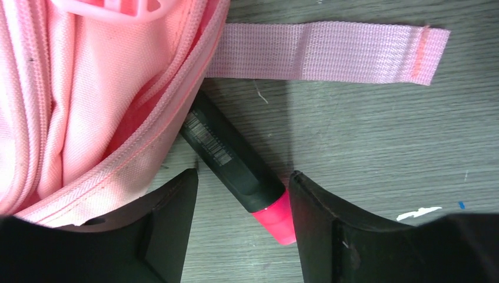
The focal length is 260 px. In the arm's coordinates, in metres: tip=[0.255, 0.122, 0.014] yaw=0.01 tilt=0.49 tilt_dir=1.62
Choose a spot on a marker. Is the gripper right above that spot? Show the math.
Marker: pixel (235, 162)
Going straight down, the gripper lands at: (241, 175)
Gap right in the image ~ -0.003 m
Gap up in the image ~ 0.014 m
Image right, in the arm's axes = (cos(yaw), sin(yaw)) = (cos(0.01), sin(0.01)) = (1.000, 0.010)
Image up, in the arm's axes = (-sin(yaw), cos(yaw)) = (-0.010, 1.000)
Move = gap right * image right + gap up * image up = -0.003 * (1.000, 0.010) + 0.014 * (-0.010, 1.000) = (-0.003, 0.014) m
Target = tip + move = (0.255, 0.122) + (-0.003, 0.014) = (0.252, 0.136) m
Distance to move = sqrt((-0.003)**2 + 0.014**2) = 0.014 m
Lined up (within 0.02 m)? 0.014 < 0.02, so yes
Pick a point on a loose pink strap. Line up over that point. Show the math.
Loose pink strap: pixel (329, 53)
Going straight down, the gripper lands at: (241, 175)
Gap right in the image ~ 0.044 m
Gap up in the image ~ 0.068 m
Image right, in the arm's axes = (cos(yaw), sin(yaw)) = (cos(0.01), sin(0.01)) = (1.000, 0.010)
Image up, in the arm's axes = (-sin(yaw), cos(yaw)) = (-0.010, 1.000)
Move = gap right * image right + gap up * image up = 0.044 * (1.000, 0.010) + 0.068 * (-0.010, 1.000) = (0.043, 0.068) m
Target = tip + move = (0.255, 0.122) + (0.043, 0.068) = (0.298, 0.190) m
Distance to move = sqrt(0.043**2 + 0.068**2) = 0.080 m
Lined up before the move (within 0.02 m)? 0.080 >= 0.02, so no
